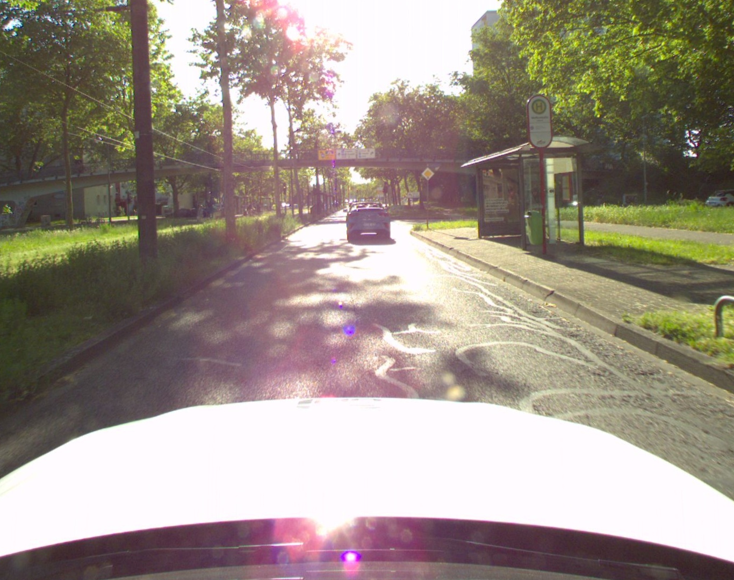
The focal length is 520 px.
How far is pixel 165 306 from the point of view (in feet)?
24.0

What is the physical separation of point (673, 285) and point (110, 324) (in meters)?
7.47

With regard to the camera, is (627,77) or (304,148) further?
(304,148)

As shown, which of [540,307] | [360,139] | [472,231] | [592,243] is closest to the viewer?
[540,307]

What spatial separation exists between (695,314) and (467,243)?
947 centimetres

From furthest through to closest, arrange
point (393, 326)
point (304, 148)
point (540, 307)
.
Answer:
1. point (304, 148)
2. point (540, 307)
3. point (393, 326)

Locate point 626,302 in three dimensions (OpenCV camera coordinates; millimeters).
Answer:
(3213, 113, 6850)

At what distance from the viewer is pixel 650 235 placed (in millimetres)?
14615

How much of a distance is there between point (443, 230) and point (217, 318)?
50.3 feet

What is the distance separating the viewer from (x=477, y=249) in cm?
1366

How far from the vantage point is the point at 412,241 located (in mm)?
19224

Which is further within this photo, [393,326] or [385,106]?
[385,106]

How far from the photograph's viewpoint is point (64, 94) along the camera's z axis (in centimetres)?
2816

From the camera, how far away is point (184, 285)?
348 inches

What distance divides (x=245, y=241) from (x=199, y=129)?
178 ft

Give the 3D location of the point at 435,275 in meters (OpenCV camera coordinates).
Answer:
(1.35, -0.31, 10.59)

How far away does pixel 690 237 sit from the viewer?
13715 mm

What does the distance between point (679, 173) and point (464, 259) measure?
47.8 m

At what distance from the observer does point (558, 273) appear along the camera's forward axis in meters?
9.23

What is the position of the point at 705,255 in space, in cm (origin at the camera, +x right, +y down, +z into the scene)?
(610, -68, 989)

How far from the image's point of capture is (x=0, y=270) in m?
8.63

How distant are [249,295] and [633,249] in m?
7.79
